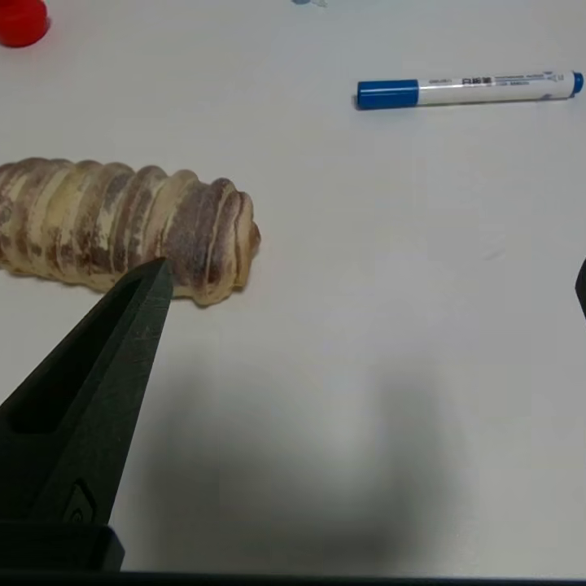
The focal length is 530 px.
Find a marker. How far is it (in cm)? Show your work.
Location: (465, 88)
Edge pixels: (356, 96), (583, 83)
Size in pixels = sqrt((583 - 356)^2 + (96 - 83)^2) = 227 px
Physical size ≈ 15.1 cm
Depth = focal length * physical size / size in pixels = 530 * 15.1 / 227 = 35.3 cm
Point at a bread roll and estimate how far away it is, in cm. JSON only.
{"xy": [108, 224], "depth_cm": 25.0}
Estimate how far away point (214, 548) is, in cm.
20.7
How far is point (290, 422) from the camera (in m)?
0.23
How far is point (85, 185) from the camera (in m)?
0.26
